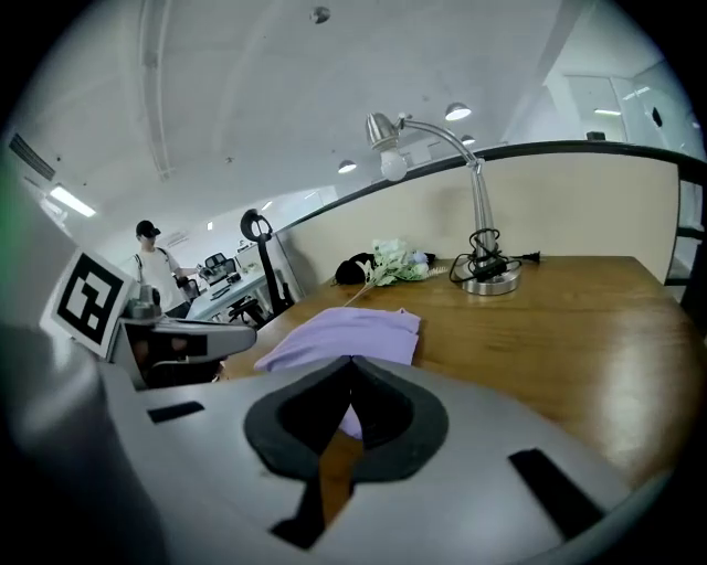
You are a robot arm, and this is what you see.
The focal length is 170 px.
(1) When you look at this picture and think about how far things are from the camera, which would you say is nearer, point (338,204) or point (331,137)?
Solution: point (338,204)
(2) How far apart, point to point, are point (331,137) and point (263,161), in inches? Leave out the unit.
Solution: 70.2
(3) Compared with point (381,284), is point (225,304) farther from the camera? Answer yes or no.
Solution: Yes.
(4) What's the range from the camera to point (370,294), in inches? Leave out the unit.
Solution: 17.7
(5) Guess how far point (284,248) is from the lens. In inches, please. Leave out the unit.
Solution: 43.8
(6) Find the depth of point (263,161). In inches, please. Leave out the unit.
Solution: 123.5
